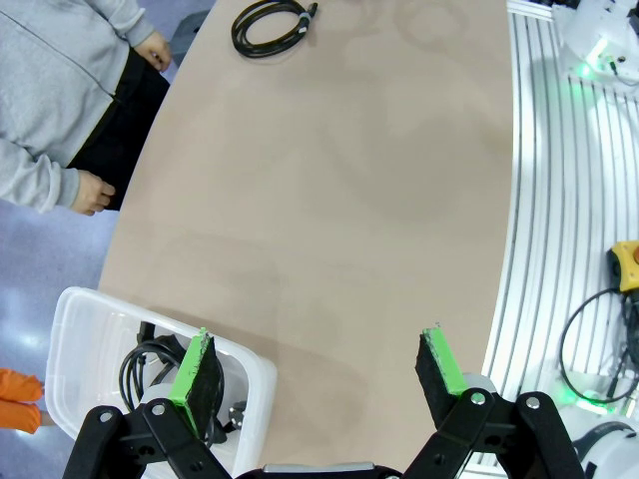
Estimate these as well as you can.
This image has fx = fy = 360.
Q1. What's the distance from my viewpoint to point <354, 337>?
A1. 43.0 cm

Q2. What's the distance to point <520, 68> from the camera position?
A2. 60.3 cm

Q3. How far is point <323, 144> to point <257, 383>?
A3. 33.1 cm

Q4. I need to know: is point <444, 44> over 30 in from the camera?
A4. no

